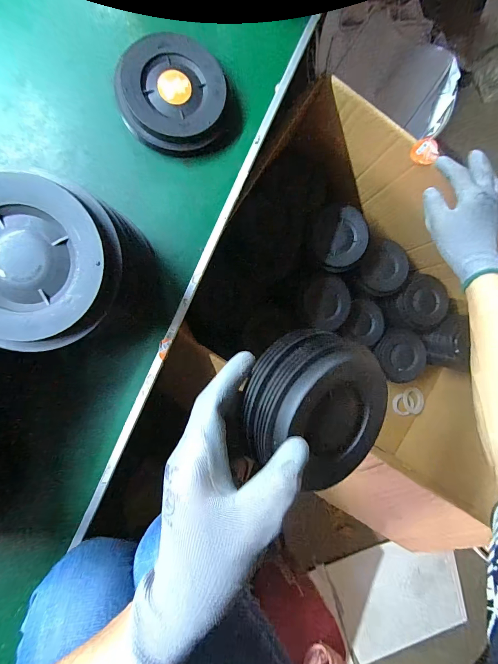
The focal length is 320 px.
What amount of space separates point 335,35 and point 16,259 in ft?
3.302

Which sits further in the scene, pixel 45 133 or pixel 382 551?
pixel 382 551

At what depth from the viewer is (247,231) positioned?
0.562m

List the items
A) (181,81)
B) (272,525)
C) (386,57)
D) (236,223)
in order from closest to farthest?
(272,525)
(181,81)
(236,223)
(386,57)

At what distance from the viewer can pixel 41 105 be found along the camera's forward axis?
1.135 ft

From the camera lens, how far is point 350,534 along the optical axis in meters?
1.157

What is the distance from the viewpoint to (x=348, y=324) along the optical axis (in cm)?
68.7

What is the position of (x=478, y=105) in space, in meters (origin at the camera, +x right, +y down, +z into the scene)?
(0.888, -0.878, 1.227)

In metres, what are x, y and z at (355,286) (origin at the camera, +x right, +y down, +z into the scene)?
(0.218, -0.094, 0.647)

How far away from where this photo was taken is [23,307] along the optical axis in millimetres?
213

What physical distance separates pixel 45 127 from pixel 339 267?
19.13 inches

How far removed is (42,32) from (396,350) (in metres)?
0.768

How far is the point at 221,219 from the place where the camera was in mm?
371

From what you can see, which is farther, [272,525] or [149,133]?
[149,133]

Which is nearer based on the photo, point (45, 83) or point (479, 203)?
point (45, 83)

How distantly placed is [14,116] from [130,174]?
131mm

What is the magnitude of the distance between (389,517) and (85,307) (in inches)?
25.12

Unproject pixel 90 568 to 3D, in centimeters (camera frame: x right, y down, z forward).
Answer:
(-14.2, 21.2, 28.5)

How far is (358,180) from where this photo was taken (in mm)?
586

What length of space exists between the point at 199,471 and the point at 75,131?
0.386 metres

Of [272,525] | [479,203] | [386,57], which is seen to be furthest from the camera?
[386,57]

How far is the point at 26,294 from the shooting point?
213 mm

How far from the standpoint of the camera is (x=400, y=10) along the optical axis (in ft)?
2.558
